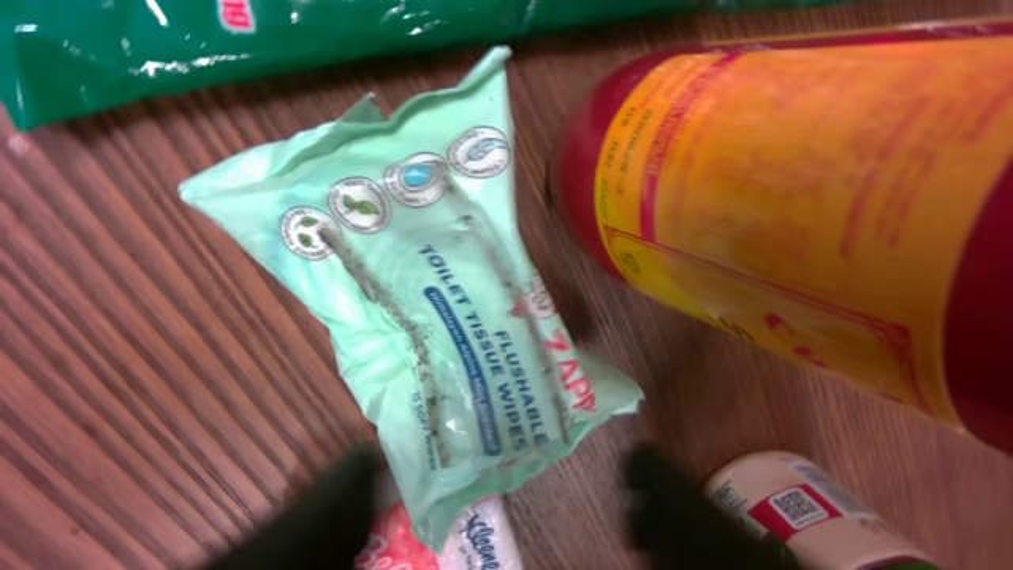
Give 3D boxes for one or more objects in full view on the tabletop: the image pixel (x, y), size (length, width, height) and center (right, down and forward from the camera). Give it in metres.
light green wipes packet: [399, 233], [0.111, 0.079, 0.042], [-0.018, 0.005, 0.143] m

